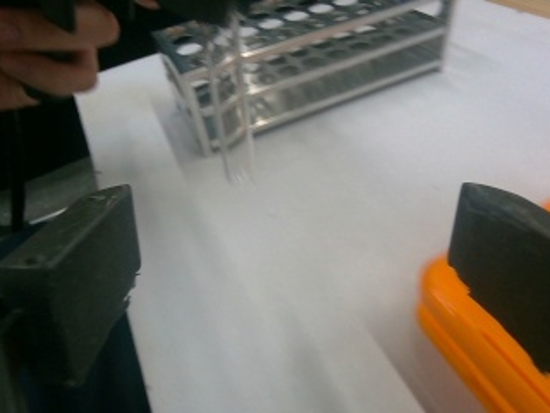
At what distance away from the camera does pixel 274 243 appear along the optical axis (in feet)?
0.775

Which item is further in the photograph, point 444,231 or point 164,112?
point 164,112

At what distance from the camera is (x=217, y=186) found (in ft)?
0.917

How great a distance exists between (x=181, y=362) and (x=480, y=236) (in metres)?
0.157

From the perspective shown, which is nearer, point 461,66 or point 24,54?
point 24,54

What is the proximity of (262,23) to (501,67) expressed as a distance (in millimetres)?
228

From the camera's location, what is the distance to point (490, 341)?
13.1 centimetres

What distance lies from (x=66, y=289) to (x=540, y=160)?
298 millimetres

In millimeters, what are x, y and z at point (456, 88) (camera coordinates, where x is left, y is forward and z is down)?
(-162, 336, -105)

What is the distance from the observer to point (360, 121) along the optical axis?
1.039 ft

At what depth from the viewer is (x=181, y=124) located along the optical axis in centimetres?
34.7

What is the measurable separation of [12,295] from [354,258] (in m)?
0.185

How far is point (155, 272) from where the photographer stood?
0.230 m

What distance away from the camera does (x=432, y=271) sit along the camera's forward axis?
15.4 centimetres

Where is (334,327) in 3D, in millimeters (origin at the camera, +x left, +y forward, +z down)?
(-30, 193, 62)

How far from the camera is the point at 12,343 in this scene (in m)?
0.058

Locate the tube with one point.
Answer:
(236, 110)

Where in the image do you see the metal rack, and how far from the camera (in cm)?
(317, 59), 31.2 cm

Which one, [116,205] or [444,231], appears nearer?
[116,205]
